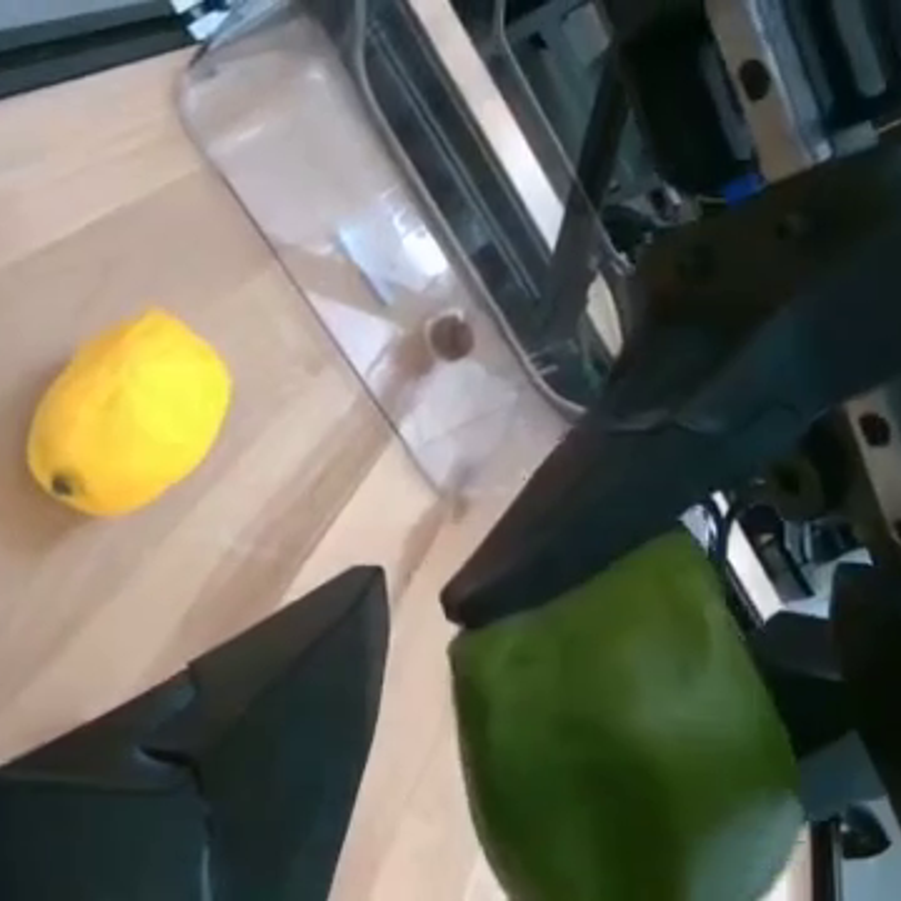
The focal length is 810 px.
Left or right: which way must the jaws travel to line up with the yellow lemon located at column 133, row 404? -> Left.
